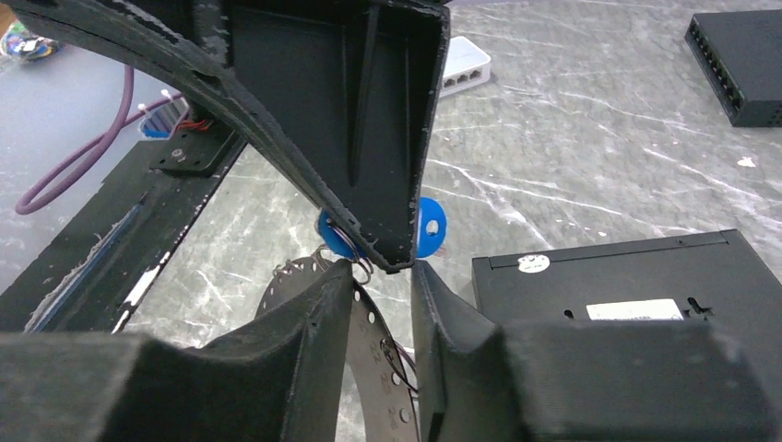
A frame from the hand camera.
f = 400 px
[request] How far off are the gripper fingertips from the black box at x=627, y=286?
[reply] Roughly 6.0 inches.
